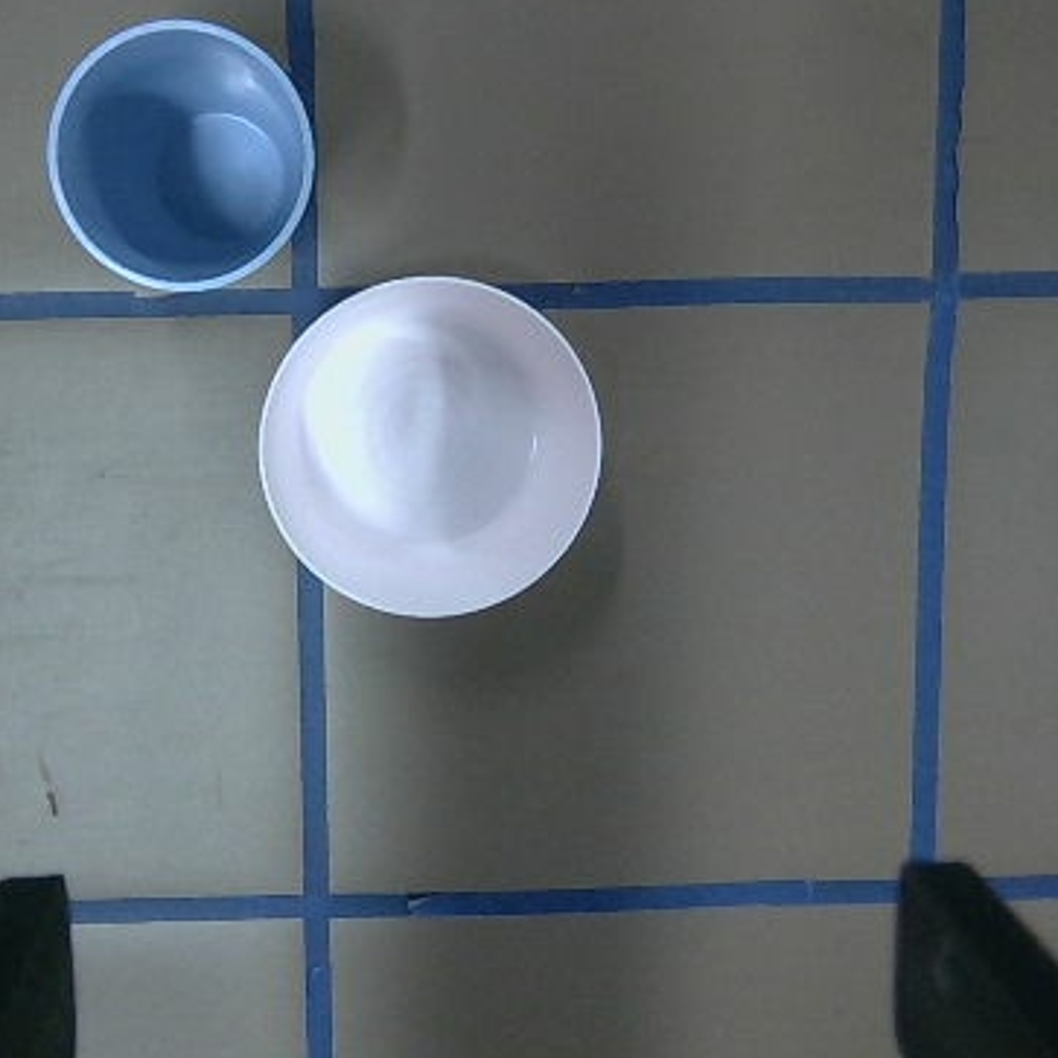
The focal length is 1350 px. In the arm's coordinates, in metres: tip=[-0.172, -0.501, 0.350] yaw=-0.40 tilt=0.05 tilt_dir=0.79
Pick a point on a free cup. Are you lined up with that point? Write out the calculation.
Free cup: at (176, 153)
Spot straight below the gripper: (393, 499)
Gap right in the picture ~ -0.078 m
Gap up in the picture ~ 0.132 m
Picture right, in the arm's axes = (cos(yaw), sin(yaw)) = (cos(-0.40), sin(-0.40)) = (0.921, -0.389)
Picture up, in the arm's axes = (-sin(yaw), cos(yaw)) = (0.389, 0.921)
Move = gap right * picture right + gap up * picture up = -0.078 * (0.921, -0.389) + 0.132 * (0.389, 0.921) = (-0.020, 0.152) m
New position = tip + move = (-0.172, -0.501) + (-0.020, 0.152) = (-0.192, -0.349) m
Distance to move = sqrt((-0.020)**2 + 0.152**2) = 0.153 m
Lined up (within 0.02 m)? 0.153 >= 0.02, so no
